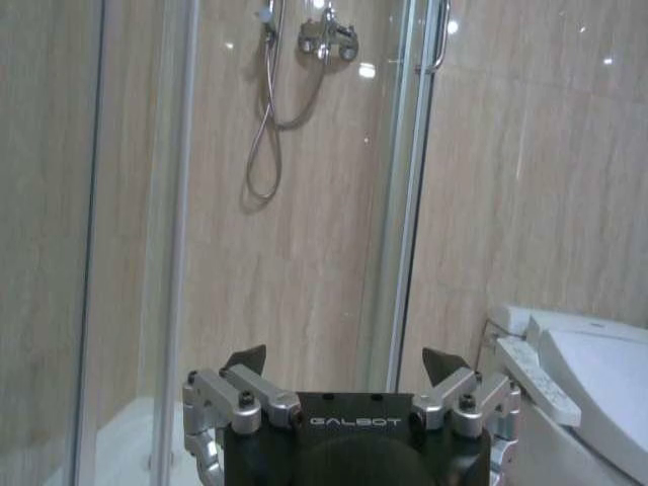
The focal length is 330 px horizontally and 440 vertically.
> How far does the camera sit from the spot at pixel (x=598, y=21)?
1.152 m.
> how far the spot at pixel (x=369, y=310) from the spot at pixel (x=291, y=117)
0.569 m.
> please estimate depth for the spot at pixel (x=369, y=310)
1.157 m.
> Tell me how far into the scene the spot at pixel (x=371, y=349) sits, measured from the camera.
1.158 m.
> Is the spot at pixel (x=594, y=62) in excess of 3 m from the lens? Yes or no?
No.
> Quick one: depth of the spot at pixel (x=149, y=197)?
1.119 m.
